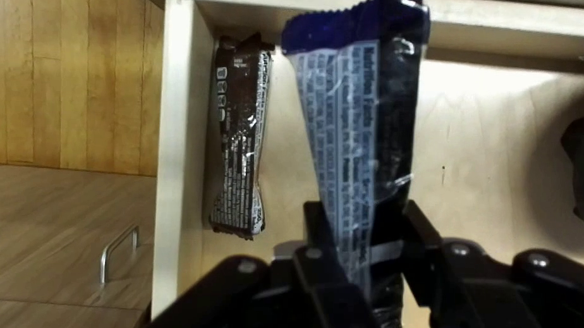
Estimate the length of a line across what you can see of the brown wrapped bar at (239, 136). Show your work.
True size ≈ 12.1 cm
Edge pixels: (234, 233), (245, 40)
Size in pixels = sqrt((245 - 234)^2 + (233 - 40)^2) = 193 px
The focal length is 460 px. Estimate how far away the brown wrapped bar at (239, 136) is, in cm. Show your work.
Distance from the camera = focal length * true size / size in pixels = 460 * 12.1 / 193 = 28.8 cm
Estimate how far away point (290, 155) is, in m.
0.32
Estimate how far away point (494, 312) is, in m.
0.09
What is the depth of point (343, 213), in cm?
14.8
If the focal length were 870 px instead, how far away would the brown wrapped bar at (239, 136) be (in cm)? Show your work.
Distance from the camera = focal length * true size / size in pixels = 870 * 12.1 / 193 = 54.5 cm
